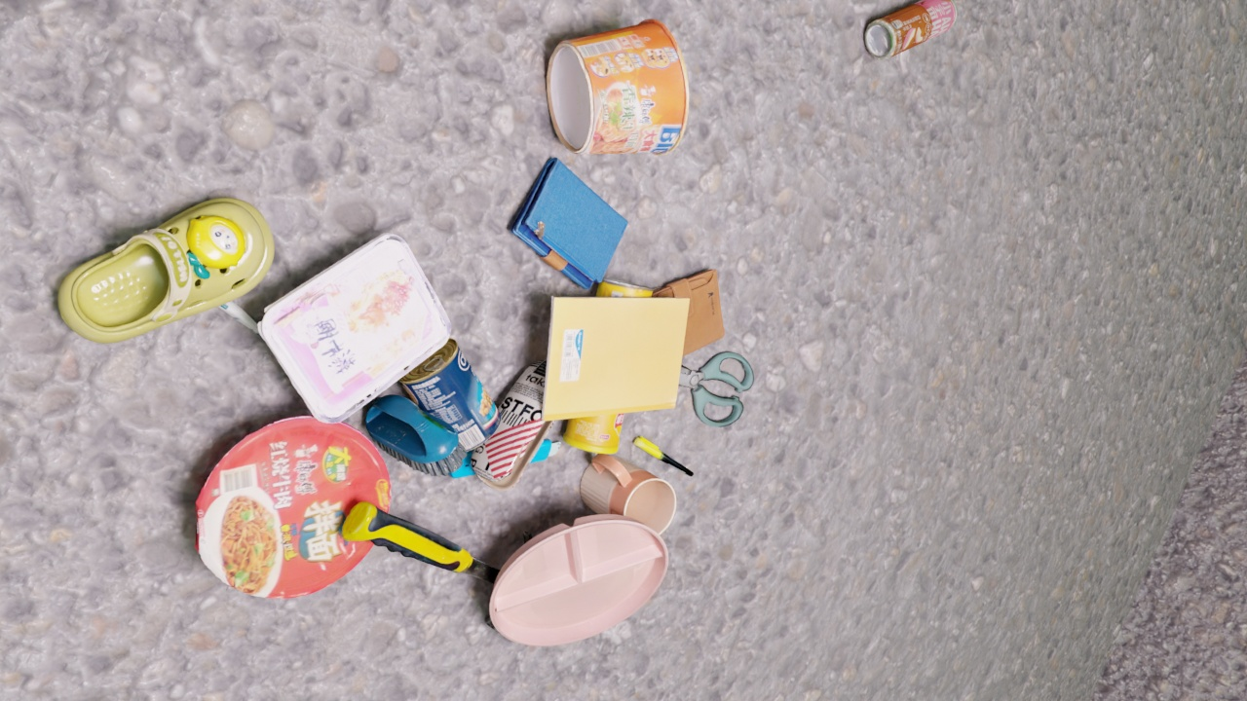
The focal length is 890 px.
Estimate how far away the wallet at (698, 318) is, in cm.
119.5
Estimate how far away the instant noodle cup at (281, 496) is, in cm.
92.1
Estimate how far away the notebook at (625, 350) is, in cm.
106.8
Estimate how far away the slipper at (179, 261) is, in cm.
79.8
